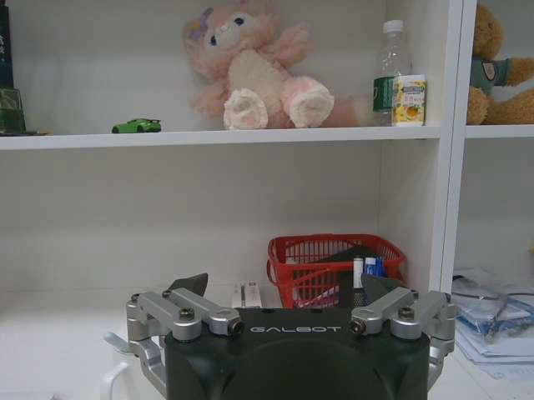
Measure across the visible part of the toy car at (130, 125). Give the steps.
Actual size ≈ 7.8 cm
Edges: (113, 126), (160, 124)
Size in pixels = √((160 - 113)² + (126 - 124)²) = 47 px
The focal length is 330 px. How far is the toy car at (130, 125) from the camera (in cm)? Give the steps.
Depth = focal length × actual size / size in pixels = 330 × 7.8 / 47 = 54.8 cm
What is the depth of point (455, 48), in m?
0.459
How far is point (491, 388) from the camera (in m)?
0.432
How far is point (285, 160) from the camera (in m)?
0.719
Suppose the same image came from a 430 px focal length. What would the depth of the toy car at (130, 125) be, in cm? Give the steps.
Depth = focal length × actual size / size in pixels = 430 × 7.8 / 47 = 71.4 cm
